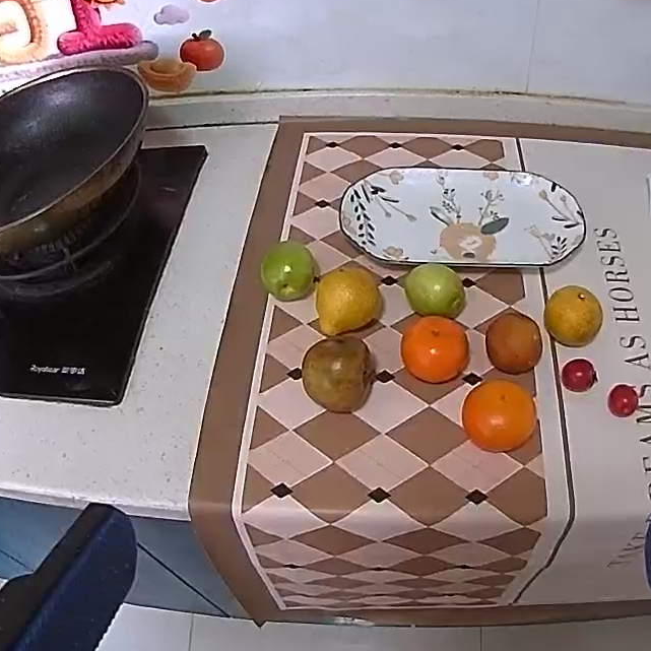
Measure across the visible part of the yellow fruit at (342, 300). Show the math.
Real span ≈ 6.1 cm
Edges: (316, 308), (379, 291)
Span in pixels = √((379 - 316)² + (308 - 291)²) = 65 px
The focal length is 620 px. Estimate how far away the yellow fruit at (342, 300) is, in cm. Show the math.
Depth = focal length × real span / span in pixels = 620 × 6.1 / 65 = 58.2 cm
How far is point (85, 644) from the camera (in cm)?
8.8
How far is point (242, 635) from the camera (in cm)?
111.8
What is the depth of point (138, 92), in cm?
63.2
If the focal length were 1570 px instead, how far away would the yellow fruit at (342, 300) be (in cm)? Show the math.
Depth = focal length × real span / span in pixels = 1570 × 6.1 / 65 = 147.3 cm
